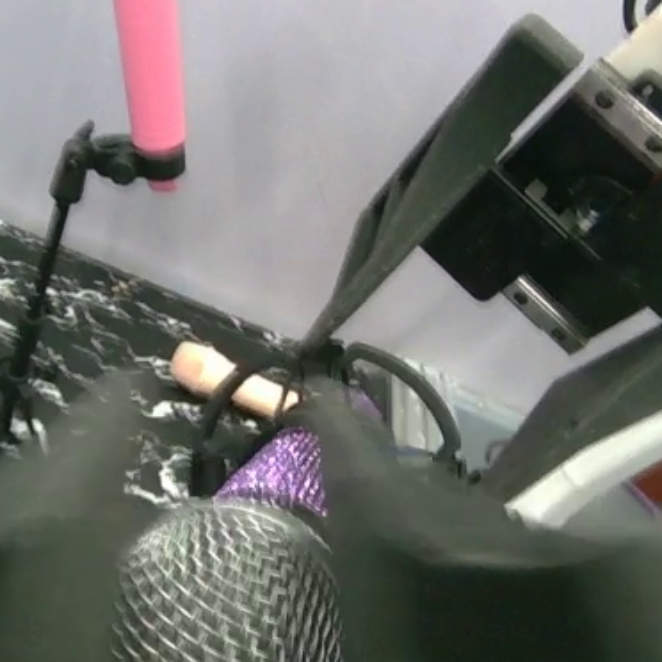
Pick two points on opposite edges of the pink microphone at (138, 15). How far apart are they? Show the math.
Real span ~ 3.2 cm
Edge pixels: (117, 18), (177, 12)
Span in the image = sqrt((177 - 117)**2 + (18 - 12)**2) = 60 px
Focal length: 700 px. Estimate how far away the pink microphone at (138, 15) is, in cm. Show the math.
Distance = focal length * real span / span in the image = 700 * 3.2 / 60 = 37.3 cm
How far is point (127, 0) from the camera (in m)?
0.362
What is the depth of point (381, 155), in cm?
72.2
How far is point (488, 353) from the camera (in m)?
0.898
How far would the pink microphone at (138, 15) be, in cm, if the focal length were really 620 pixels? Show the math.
Distance = focal length * real span / span in the image = 620 * 3.2 / 60 = 33.1 cm
